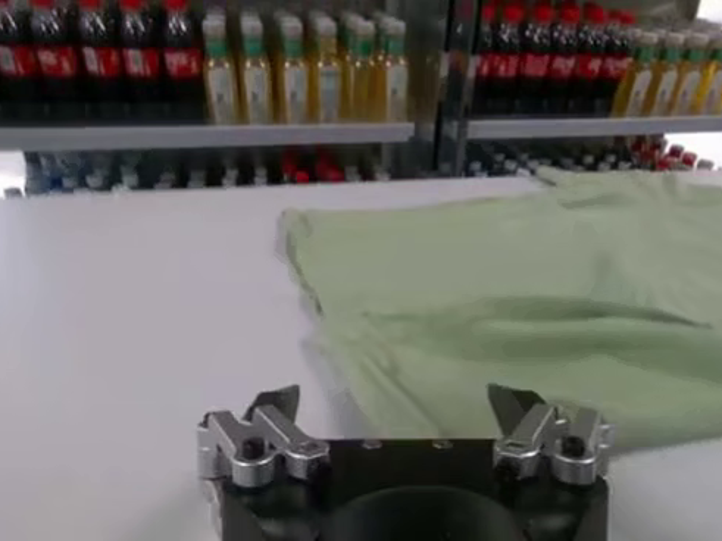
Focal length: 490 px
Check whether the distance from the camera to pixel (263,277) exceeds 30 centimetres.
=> Yep
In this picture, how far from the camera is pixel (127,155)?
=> 115.4 centimetres
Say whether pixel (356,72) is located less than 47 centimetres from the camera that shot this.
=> Nope
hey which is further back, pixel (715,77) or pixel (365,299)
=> Pixel (715,77)
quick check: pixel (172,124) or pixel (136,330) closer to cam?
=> Pixel (136,330)
